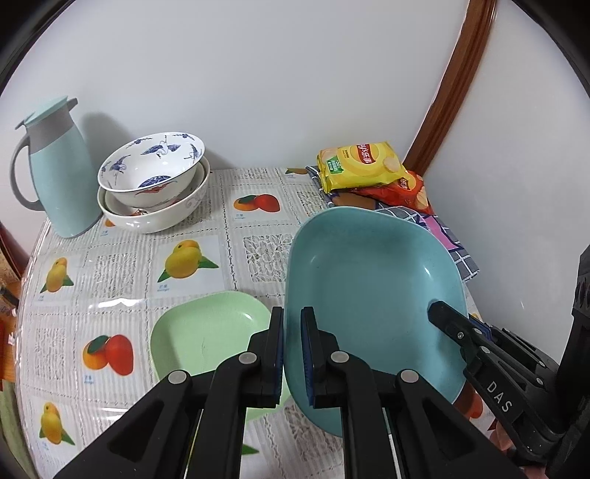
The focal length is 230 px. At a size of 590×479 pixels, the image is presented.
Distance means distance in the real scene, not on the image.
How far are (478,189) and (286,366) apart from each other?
0.631 metres

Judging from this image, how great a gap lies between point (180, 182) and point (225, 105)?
197 mm

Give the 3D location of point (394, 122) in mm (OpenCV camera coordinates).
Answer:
(273, -355, 480)

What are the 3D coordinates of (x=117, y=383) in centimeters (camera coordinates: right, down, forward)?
(-20.5, 15.0, 17.6)

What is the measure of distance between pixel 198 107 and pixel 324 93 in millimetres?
254

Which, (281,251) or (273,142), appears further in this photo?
(273,142)

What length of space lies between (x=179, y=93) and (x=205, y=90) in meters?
0.049

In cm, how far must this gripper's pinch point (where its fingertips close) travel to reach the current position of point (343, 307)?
4.0

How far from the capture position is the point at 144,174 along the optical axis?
33.2 cm

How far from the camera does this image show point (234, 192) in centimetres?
40.5

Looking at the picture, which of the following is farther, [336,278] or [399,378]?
[336,278]

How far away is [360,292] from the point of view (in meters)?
0.158

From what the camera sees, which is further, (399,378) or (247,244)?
(247,244)

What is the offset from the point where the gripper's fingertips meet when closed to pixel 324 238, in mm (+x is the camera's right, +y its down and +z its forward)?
(24, -48, 30)

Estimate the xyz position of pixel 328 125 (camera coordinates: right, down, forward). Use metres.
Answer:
(0.084, -0.296, 0.448)

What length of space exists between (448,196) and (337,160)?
1.244ft

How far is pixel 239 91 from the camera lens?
1.082 ft

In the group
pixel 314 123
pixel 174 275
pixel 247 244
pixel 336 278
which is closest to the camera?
pixel 336 278

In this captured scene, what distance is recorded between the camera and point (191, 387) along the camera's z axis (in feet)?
0.209

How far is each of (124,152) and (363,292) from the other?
421 mm

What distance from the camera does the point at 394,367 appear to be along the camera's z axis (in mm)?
132

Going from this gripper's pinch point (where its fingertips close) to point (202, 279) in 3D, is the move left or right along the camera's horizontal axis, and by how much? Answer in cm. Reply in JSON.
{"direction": "left", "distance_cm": 11.6}

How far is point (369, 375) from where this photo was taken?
6.6 cm

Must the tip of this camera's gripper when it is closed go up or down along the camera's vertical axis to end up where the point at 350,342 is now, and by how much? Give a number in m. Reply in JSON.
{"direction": "down", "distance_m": 0.021}

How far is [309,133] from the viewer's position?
452 mm

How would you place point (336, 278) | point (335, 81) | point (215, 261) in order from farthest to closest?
1. point (335, 81)
2. point (215, 261)
3. point (336, 278)

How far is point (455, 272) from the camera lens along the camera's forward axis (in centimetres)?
14.4
